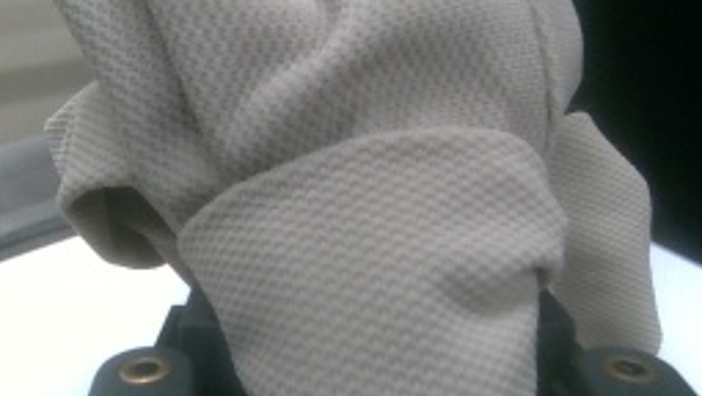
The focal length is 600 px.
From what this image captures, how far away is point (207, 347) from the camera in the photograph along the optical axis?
7.6 centimetres

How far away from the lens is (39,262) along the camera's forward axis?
40.4cm

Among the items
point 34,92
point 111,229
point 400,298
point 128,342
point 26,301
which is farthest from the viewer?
point 34,92

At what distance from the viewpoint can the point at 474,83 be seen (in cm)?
7.8

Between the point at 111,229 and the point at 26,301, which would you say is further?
the point at 26,301

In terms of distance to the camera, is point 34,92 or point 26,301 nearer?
point 26,301

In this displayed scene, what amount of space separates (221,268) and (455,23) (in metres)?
0.042

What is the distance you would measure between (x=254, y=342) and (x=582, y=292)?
69mm

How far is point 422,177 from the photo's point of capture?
72mm

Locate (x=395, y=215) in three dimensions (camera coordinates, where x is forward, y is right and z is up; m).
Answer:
(0.070, 0.005, -0.002)

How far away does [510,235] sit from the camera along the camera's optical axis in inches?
2.89

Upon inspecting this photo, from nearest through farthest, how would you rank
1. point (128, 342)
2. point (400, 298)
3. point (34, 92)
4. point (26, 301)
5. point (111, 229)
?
point (400, 298) → point (111, 229) → point (128, 342) → point (26, 301) → point (34, 92)

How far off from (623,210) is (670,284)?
1.245 feet

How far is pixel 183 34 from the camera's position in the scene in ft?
0.233

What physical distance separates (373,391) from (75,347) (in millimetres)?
303

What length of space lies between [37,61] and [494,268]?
58.35 inches

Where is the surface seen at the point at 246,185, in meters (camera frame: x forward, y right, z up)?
(0.073, -0.013, 0.001)

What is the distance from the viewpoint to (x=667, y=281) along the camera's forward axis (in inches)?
17.46

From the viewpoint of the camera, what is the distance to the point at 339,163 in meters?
0.072

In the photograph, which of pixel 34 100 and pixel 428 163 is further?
pixel 34 100

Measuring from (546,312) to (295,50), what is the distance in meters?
0.047

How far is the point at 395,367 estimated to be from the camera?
6.6 cm

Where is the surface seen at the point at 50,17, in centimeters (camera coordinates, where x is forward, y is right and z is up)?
(129.9, -67.4, 40.6)
